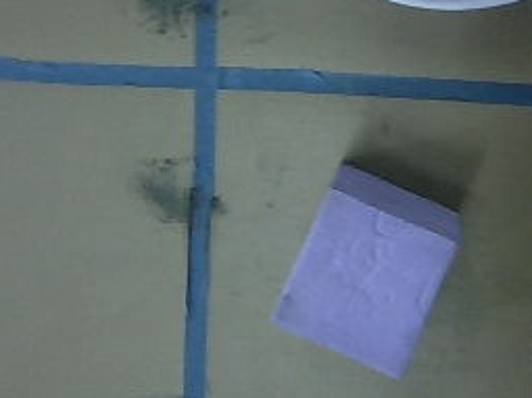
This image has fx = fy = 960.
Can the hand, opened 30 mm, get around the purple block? No
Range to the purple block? 362 mm
